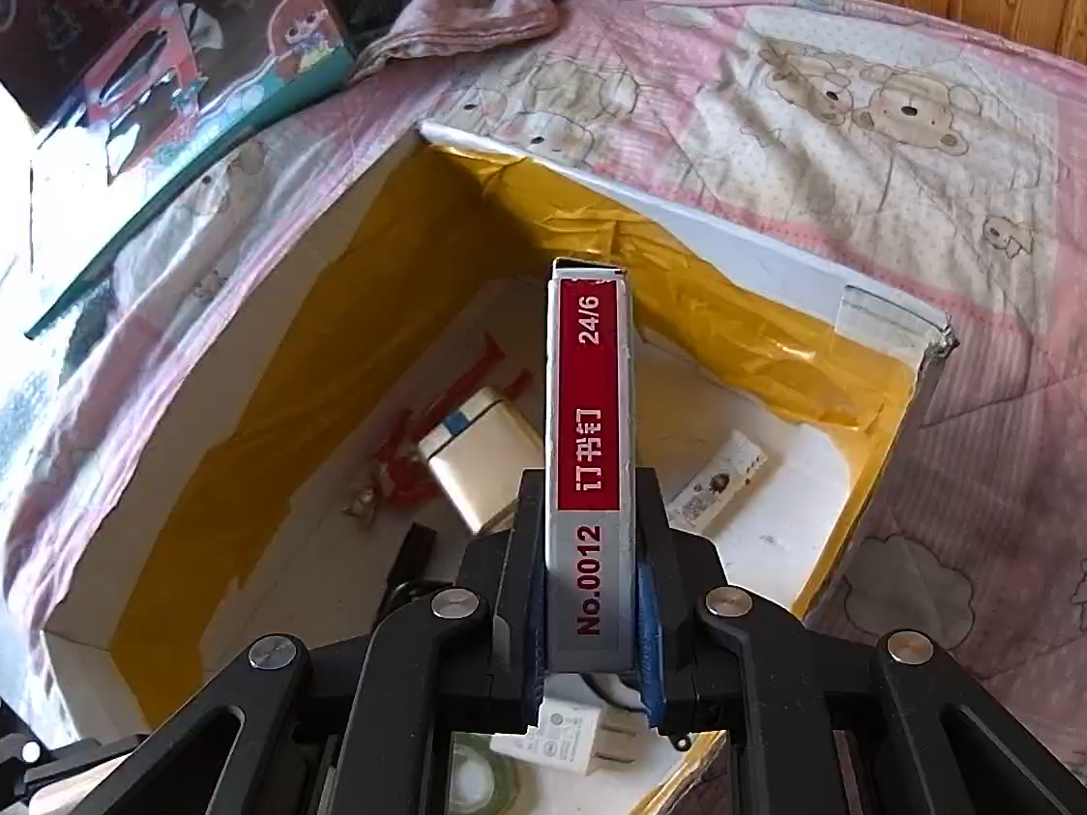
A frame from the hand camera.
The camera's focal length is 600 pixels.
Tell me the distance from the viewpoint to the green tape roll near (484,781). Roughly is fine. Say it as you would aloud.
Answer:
twenty-one centimetres
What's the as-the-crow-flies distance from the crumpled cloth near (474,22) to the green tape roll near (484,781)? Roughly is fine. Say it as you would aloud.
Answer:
fifty-two centimetres
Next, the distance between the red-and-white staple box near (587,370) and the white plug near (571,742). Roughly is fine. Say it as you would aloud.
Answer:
eighteen centimetres
